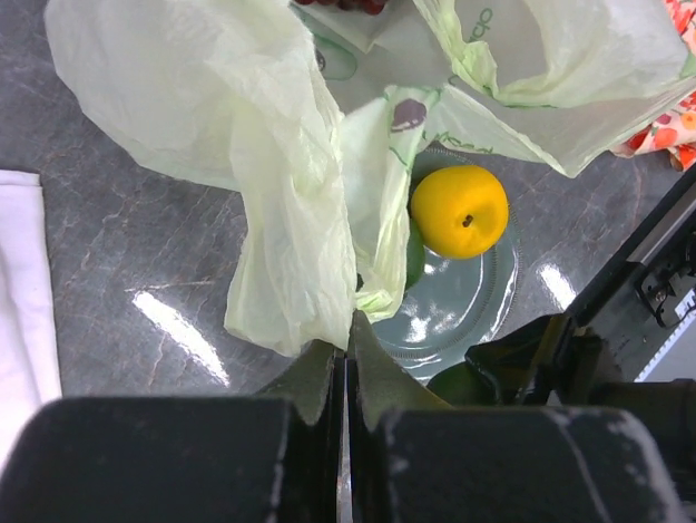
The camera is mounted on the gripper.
Operator: how far away is point (521, 466) from the camera in this shot
[inches] Just the number.
Robot: 1.2
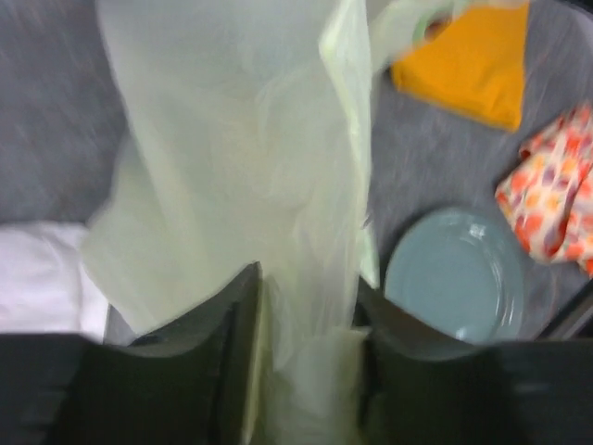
Operator: how far away is point (377, 108) from the camera in this shot
[inches] Just the number.
Robot: 17.8
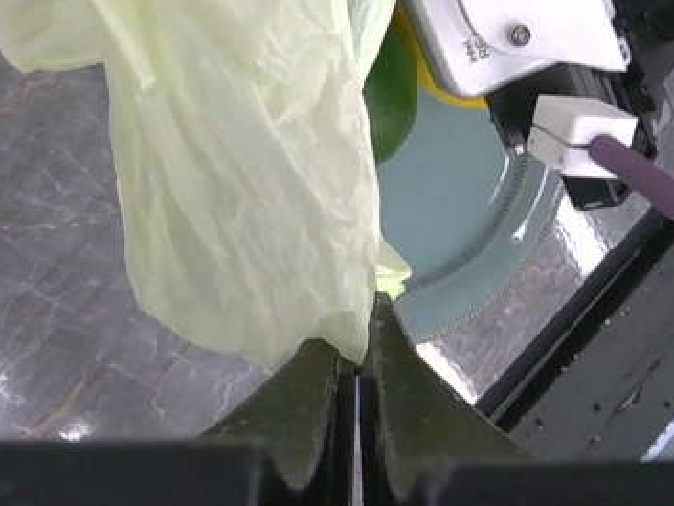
Operator: how far away is point (98, 146) from the camera in this shot
[inches] Just the number.
Robot: 12.4
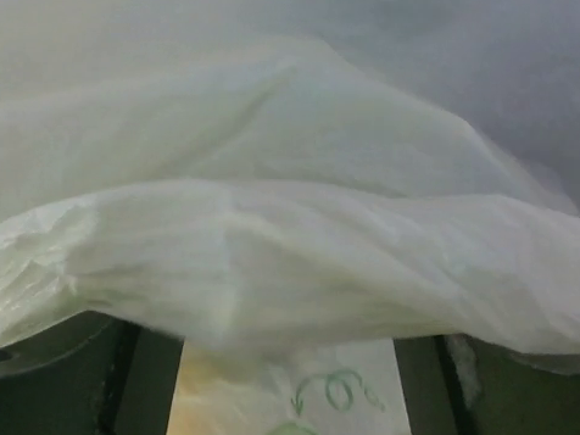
Operator: how far away is point (5, 28) from the camera in this shot
[inches] Just the number.
Robot: 9.4
